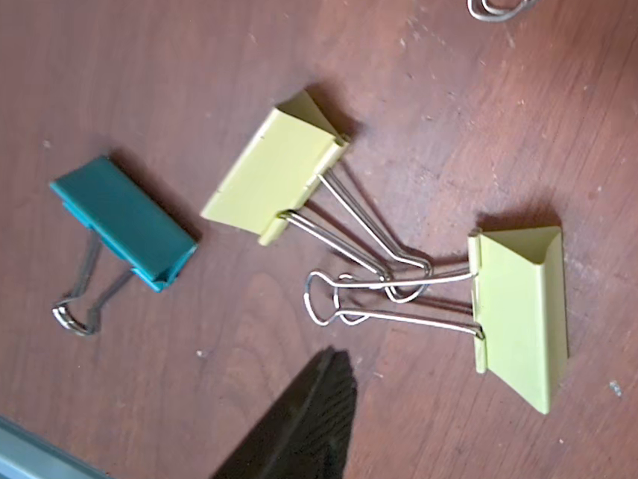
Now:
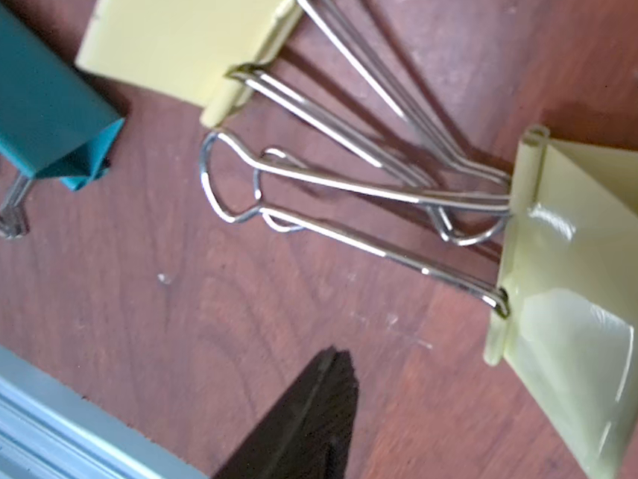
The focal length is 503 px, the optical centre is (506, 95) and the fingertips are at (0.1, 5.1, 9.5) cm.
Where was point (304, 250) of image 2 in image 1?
[304, 318]
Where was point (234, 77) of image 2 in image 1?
[280, 217]
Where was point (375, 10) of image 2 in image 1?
[355, 178]
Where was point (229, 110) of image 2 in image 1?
[276, 235]
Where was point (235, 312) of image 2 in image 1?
[251, 372]
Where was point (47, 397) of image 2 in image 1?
out of view
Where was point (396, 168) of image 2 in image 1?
[366, 262]
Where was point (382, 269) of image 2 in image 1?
[355, 326]
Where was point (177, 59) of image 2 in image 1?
[252, 210]
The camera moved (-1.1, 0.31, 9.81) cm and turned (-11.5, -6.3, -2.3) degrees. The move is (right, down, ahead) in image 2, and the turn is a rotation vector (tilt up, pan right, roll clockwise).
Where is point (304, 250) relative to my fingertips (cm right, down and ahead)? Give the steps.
Match in image 1: (304, 318)
Lens distortion: small
Corrected for the turn = (304, 318) rotated by (11.5, 6.3, 2.3) degrees = (370, 194)
Shift in x = 370 - 304 = 66 px
Pixels from centre = 370 - 506 = -136 px
Depth = (focal length * move right - pixels from centre * move ahead) / shift = (503 * (-1.1) - (-136) * 9.81) / 66 = (-553.3 - (-1334.16)) / 66 = 780.86 / 66 = 11.8 cm
Right of the camera: about -4.7 cm
Down from the camera: about 3.4 cm
Offset = (right, down, depth) - fingertips = (-4.7, 3.4, 11.8) - (0.1, 5.1, 9.5) = (-4.8, -1.7, 2.3) cm
Would the fingertips close on that exact spot? no
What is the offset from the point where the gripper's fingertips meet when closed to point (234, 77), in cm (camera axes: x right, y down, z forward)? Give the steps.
Match in image 1: (280, 217)
Lens distortion: small
Corrected for the turn = (280, 217) rotated by (11.5, 6.3, 2.3) degrees = (346, 103)
Shift in x = 346 - 234 = 112 px
Pixels from centre = 346 - 506 = -160 px
Depth = (focal length * move right - pixels from centre * move ahead) / shift = (503 * (-1.1) - (-160) * 9.81) / 112 = (-553.3 - (-1569.6)) / 112 = 1016.3 / 112 = 9.1 cm
Right of the camera = (x - centre x) * depth / focal length = (234 - 506) * 9.1 / 503 = -4.9 cm
Down from the camera = (y - centre y) * depth / focal length = (77 - 95) * 9.1 / 503 = -0.3 cm
Offset = (right, down, depth) - fingertips = (-4.9, -0.3, 9.1) - (0.1, 5.1, 9.5) = (-5.0, -5.4, -0.4) cm
Would the fingertips close on that exact spot? no
